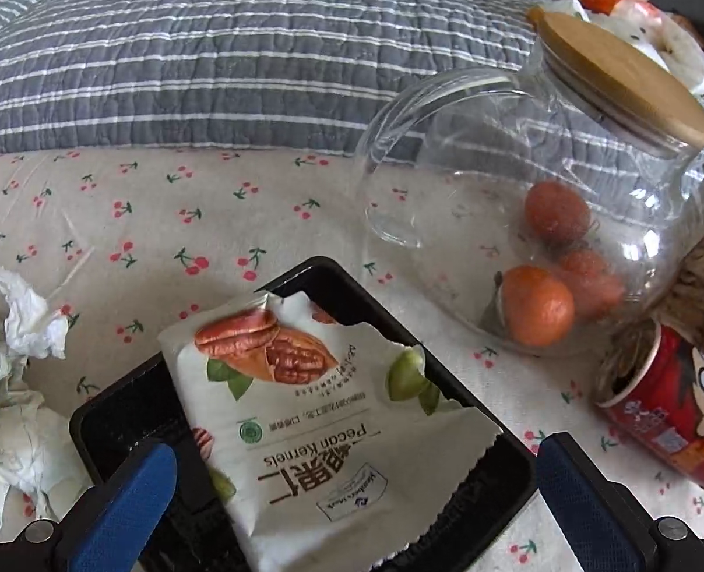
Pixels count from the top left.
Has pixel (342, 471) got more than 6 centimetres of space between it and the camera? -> yes
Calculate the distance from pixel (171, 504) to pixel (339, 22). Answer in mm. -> 278 millimetres
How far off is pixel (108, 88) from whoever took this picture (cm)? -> 22.2 centimetres
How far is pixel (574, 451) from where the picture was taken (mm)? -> 87 millimetres
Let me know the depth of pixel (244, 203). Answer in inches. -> 8.3 inches
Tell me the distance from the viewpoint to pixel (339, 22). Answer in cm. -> 23.9 centimetres
